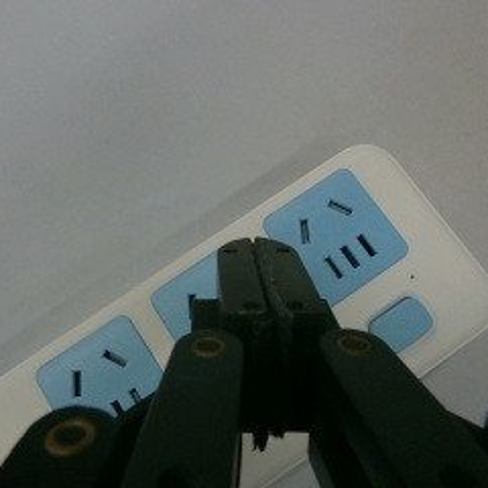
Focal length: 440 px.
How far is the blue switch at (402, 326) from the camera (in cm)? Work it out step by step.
Real span ≈ 1.1 cm
Endpoints: (389, 309), (413, 340)
Span in pixels = √((413 - 389)² + (340 - 309)²) = 39 px
Depth = focal length × real span / span in pixels = 440 × 1.1 / 39 = 12.4 cm
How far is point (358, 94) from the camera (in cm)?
18.1
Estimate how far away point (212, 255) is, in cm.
13.9
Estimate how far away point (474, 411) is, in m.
0.15
